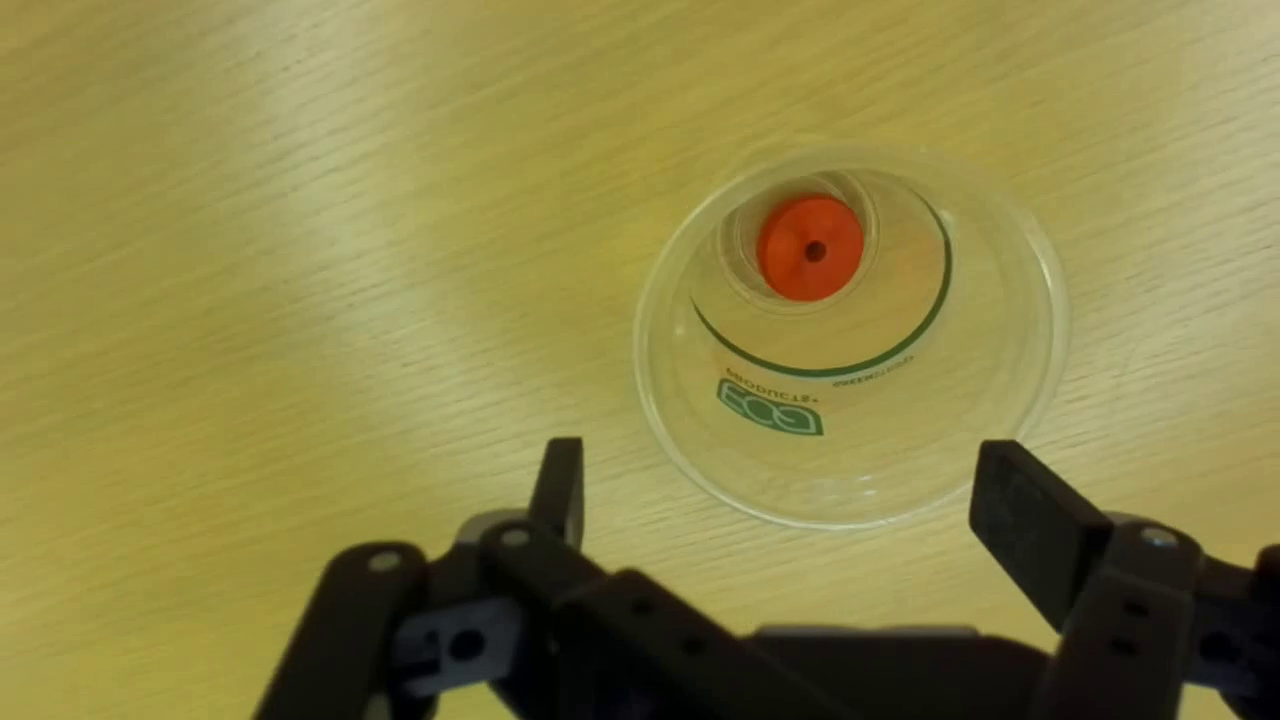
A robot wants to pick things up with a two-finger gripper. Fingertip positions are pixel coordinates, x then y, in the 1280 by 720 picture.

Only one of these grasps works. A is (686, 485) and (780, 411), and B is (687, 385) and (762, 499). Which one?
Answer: A

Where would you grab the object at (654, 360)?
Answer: [[677, 496], [747, 364]]

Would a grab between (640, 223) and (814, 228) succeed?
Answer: No

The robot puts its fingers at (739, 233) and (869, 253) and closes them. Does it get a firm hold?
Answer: Yes

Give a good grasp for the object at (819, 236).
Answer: [[730, 273], [885, 204]]

